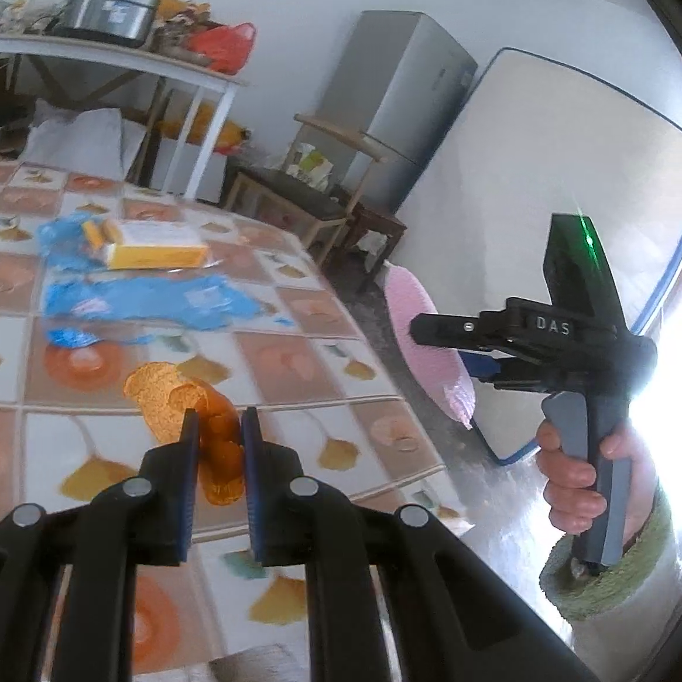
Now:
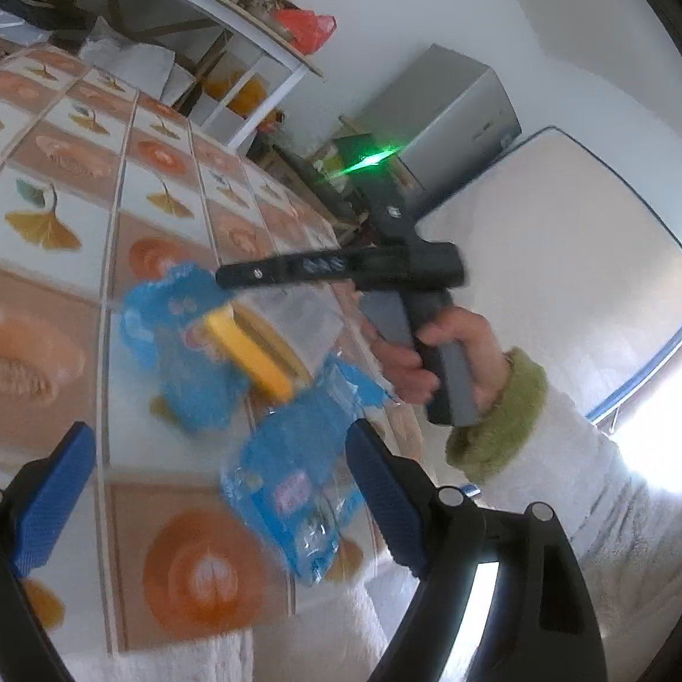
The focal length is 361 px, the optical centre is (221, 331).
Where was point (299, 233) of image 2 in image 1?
[250, 261]
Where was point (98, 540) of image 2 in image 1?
hidden
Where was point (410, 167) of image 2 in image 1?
[382, 140]
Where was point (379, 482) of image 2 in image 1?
on the gripper
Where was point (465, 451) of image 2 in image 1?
moved
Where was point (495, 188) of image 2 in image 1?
[471, 131]
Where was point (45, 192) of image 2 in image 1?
out of view
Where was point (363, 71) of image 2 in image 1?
[307, 62]
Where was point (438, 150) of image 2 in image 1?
[404, 113]
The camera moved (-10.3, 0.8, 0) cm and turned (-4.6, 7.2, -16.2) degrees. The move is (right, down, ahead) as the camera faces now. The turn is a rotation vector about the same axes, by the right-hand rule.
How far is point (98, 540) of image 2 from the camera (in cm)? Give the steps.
Match in image 1: hidden, so can't triangulate
Depth ~ 12.0 cm
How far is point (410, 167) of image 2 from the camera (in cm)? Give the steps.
Match in image 1: (382, 140)
Lens distortion: too large to triangulate
Depth ~ 173.7 cm
